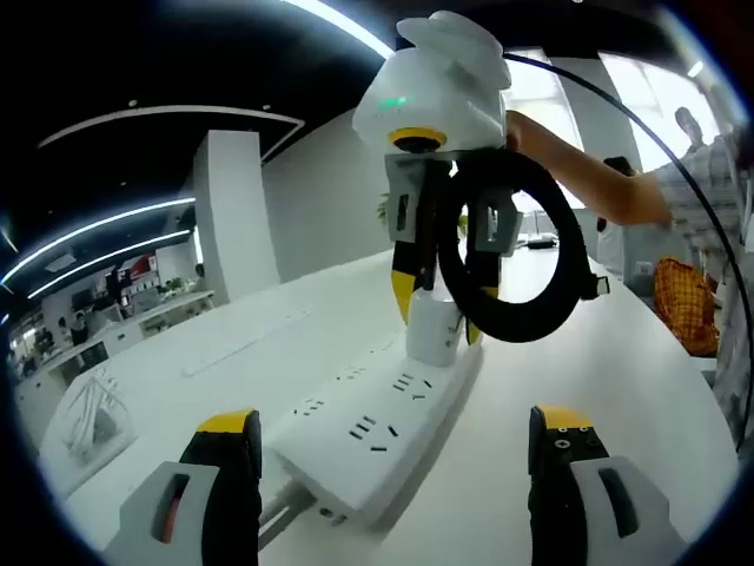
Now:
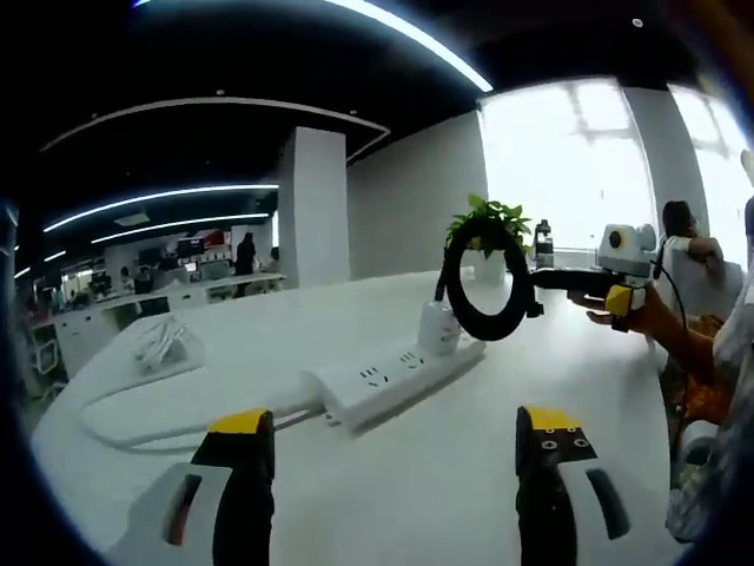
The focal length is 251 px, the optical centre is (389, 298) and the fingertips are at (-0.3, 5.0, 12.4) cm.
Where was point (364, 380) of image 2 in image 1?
[361, 444]
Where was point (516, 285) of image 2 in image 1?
[563, 252]
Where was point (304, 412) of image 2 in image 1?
[286, 509]
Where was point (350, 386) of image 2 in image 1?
[345, 464]
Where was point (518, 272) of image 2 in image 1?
[568, 228]
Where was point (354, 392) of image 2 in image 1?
[353, 477]
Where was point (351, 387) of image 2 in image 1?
[348, 466]
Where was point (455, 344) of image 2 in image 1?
[456, 348]
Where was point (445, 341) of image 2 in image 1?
[450, 346]
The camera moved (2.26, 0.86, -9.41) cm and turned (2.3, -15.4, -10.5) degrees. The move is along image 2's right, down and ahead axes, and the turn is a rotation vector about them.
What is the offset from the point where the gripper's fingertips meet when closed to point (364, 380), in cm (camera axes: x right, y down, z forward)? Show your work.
Match in image 1: (361, 444)
Lens distortion: too large to triangulate
Estimated depth ~ 20.3 cm
Right of the camera ~ -2.2 cm
Down from the camera ~ 6.9 cm
Offset = (right, down, depth) - fingertips = (-2.2, 6.9, 20.3) - (-0.3, 5.0, 12.4) = (-1.9, 1.9, 7.9) cm
Is that point where the fingertips would close? no
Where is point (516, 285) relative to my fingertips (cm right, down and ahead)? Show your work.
Match in image 1: (563, 252)
Lens distortion: too large to triangulate
Estimated depth ~ 16.2 cm
Right of the camera ~ 9.0 cm
Down from the camera ~ -0.9 cm
Offset = (right, down, depth) - fingertips = (9.0, -0.9, 16.2) - (-0.3, 5.0, 12.4) = (9.3, -5.9, 3.8) cm
Is that point where the fingertips would close? no
